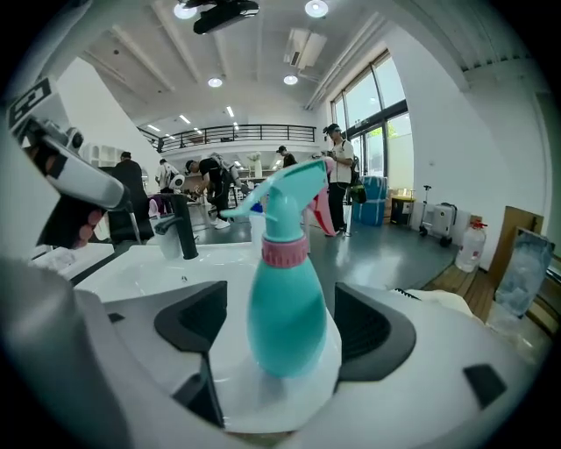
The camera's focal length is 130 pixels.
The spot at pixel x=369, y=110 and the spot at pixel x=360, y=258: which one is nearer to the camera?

the spot at pixel x=360, y=258

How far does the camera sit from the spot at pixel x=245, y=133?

5.13 m

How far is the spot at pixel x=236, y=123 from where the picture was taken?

5.02 m

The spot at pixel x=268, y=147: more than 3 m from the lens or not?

yes

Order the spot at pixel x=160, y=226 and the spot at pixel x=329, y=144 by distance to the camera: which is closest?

the spot at pixel x=160, y=226

